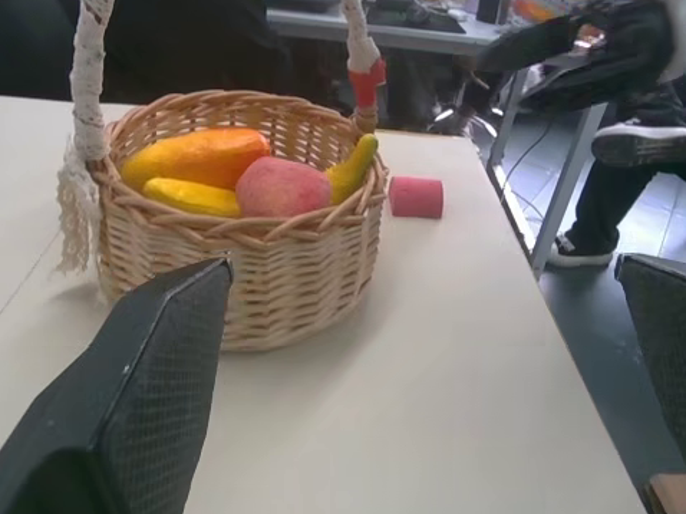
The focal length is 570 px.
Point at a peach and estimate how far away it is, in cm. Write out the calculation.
Location: (277, 187)
Edges: (237, 186), (330, 186)
Size in the image = 330 - 237 = 93 px
Physical size ≈ 6.0 cm
Depth = focal length * physical size / size in the image = 570 * 6.0 / 93 = 36.8 cm
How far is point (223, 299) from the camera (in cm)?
9.7
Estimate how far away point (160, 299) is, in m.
0.07
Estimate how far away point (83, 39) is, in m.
0.27
